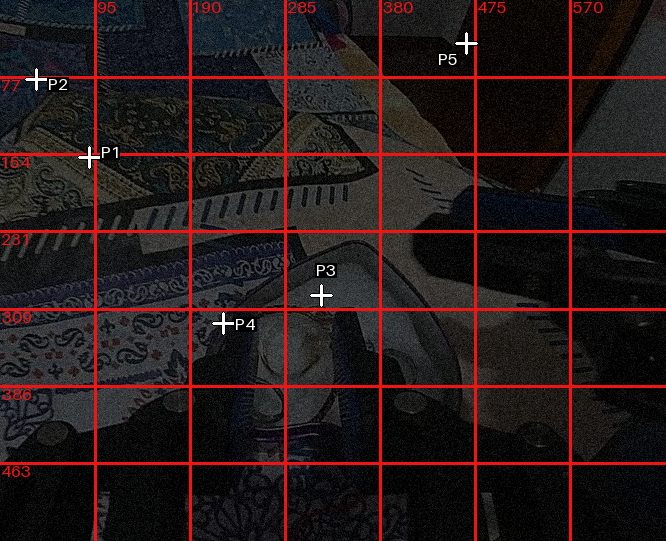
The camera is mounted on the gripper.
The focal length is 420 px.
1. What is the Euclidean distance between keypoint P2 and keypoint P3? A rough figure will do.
365 mm
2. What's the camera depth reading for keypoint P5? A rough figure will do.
1835 mm
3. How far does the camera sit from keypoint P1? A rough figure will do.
205 mm
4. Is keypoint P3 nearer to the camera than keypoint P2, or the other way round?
keypoint P3
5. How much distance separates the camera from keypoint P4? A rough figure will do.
191 mm
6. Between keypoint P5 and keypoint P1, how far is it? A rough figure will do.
2113 mm
